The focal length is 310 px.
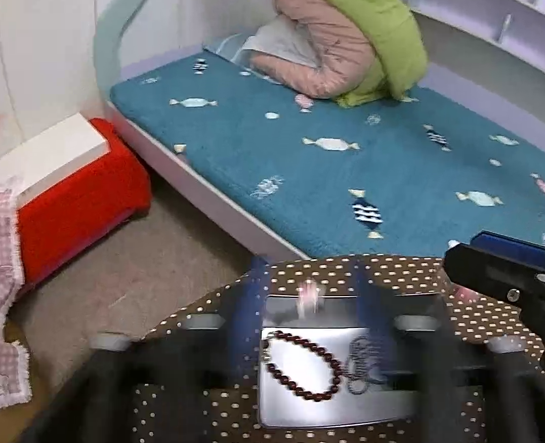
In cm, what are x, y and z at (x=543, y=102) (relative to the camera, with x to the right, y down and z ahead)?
(123.0, -51.1, 93.4)

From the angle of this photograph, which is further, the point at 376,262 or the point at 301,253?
the point at 301,253

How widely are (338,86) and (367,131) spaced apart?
0.21m

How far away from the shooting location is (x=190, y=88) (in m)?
1.08

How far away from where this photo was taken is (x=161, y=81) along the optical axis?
3.640 feet

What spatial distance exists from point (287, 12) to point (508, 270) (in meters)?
1.26

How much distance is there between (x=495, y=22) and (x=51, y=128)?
190.9 centimetres

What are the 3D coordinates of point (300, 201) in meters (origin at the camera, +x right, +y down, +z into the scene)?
(0.068, -0.048, 0.760)

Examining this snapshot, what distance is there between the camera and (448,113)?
1.16 m

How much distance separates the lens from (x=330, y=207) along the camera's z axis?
0.76 metres

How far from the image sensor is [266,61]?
113.9cm

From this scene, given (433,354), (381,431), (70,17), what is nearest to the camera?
(433,354)

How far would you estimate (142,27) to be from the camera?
1013 mm

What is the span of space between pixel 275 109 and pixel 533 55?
116.5cm

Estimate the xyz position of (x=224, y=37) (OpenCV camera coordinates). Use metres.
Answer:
(-0.261, -0.900, 1.342)

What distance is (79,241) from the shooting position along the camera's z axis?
3.200ft

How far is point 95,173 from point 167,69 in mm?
581

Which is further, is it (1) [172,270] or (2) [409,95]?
(2) [409,95]

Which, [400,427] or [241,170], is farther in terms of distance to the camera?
[241,170]

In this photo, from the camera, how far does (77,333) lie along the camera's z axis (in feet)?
2.84

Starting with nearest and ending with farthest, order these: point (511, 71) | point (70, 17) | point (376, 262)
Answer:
point (376, 262), point (70, 17), point (511, 71)

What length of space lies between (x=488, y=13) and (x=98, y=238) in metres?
1.87

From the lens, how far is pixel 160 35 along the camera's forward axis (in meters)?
1.10
